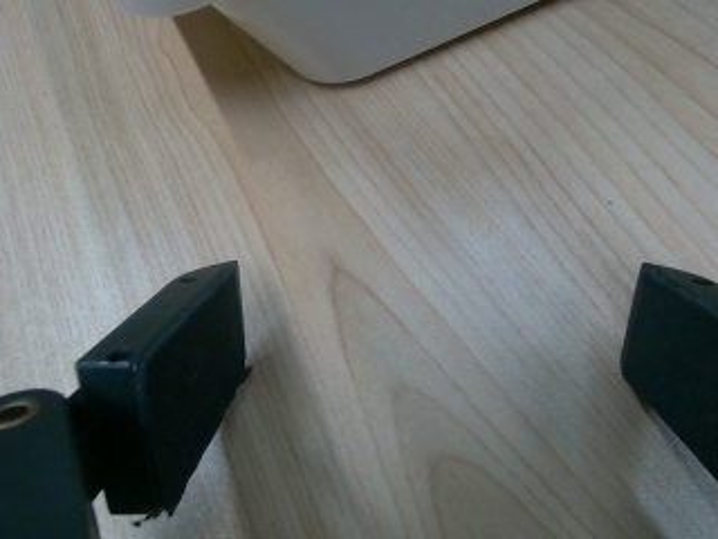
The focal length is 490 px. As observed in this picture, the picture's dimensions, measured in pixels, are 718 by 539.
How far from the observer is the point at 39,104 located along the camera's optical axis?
14.6cm

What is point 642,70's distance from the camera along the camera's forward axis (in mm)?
137

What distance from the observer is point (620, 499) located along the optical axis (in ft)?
0.285

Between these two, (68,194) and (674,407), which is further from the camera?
(68,194)

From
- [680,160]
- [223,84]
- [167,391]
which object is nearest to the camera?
[167,391]

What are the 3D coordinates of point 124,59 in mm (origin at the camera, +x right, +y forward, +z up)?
(-72, 153, 64)

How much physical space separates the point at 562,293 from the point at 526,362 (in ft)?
0.062

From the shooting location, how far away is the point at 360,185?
124mm

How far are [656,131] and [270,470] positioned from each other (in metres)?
0.127

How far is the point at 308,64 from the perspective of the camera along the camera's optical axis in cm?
12.8

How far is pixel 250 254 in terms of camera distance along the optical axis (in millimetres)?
117

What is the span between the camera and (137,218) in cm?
12.4

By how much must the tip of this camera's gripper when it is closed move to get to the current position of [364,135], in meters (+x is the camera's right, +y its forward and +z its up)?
(-0.013, 0.020, 0.043)

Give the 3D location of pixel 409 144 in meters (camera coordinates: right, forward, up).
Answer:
(0.014, 0.130, 0.033)

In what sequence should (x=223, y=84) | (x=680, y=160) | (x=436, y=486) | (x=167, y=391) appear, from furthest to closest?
1. (x=223, y=84)
2. (x=680, y=160)
3. (x=436, y=486)
4. (x=167, y=391)

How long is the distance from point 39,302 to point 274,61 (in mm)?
91

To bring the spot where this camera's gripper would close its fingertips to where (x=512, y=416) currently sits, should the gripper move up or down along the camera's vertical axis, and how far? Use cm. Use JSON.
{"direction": "down", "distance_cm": 2.3}

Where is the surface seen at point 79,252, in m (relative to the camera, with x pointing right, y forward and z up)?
(-0.067, 0.120, 0.004)

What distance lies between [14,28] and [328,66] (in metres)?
0.111

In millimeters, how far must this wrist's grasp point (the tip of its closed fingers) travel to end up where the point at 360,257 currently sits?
17

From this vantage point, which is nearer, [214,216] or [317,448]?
[317,448]

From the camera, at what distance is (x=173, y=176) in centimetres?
13.0

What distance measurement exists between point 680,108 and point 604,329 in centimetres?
7.3

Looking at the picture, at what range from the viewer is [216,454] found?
9.6cm

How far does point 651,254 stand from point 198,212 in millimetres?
109

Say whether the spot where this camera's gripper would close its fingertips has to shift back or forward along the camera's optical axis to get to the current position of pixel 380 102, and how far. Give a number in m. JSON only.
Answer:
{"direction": "forward", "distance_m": 0.026}

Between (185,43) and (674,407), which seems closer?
(674,407)
